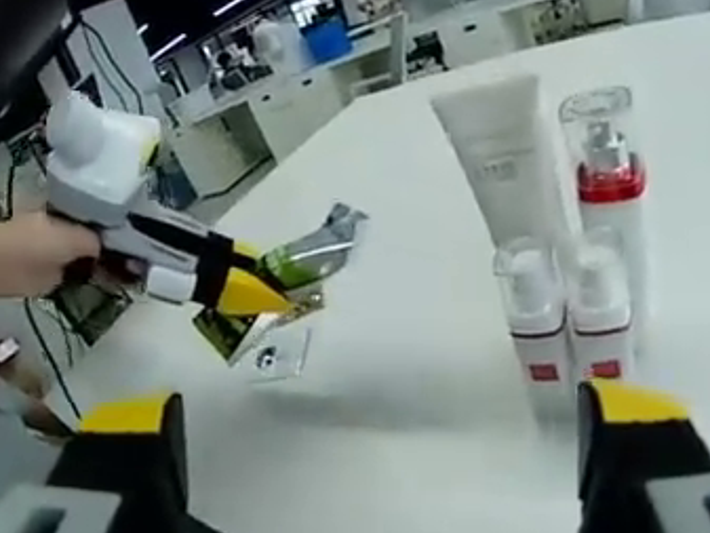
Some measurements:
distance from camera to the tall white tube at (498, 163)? The tall white tube at (498, 163) has a depth from the camera of 22.3 cm.
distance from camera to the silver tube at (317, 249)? The silver tube at (317, 249) has a depth from the camera of 30.7 cm.
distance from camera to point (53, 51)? Point (53, 51) has a depth from the camera of 51.5 cm.
